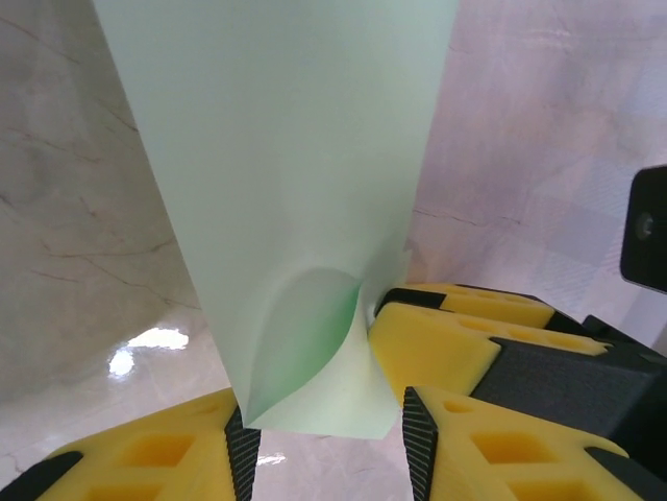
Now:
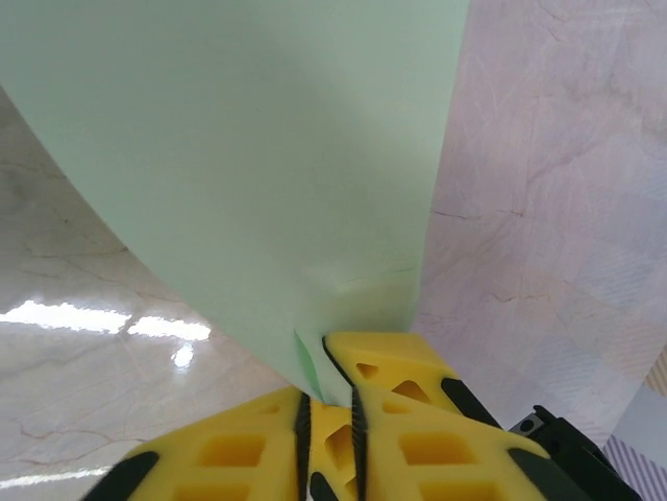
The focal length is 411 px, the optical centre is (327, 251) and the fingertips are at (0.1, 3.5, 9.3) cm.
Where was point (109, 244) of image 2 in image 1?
[140, 243]
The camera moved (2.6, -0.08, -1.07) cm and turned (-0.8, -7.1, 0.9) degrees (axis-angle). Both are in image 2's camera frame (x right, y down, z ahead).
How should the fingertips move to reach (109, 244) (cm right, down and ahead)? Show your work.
Match in image 1: (140, 243)
Lens distortion: small
With the camera's turn undone = (140, 243) rotated by (0.8, 7.1, -0.9) degrees = (198, 240)
Disparity in x = 198 - 109 = 89 px
Pixels from centre = 198 - 327 = -129 px
Depth = (focal length * move right - pixels from centre * move ahead) / disparity = (411 * 2.6 - (-129) * (-1.07)) / 89 = (1068.6 - 138.03) / 89 = 930.57 / 89 = 10.5 cm
Right of the camera = (x - centre x) * depth / focal length = (109 - 327) * 10.5 / 411 = -5.6 cm
Down from the camera = (y - centre y) * depth / focal length = (244 - 251) * 10.5 / 411 = -0.2 cm
From the fingertips = (right, down, depth) - fingertips = (-5.6, -0.2, 10.5) - (0.1, 3.5, 9.3) = (-5.7, -3.7, 1.2) cm
Between the fingers? no
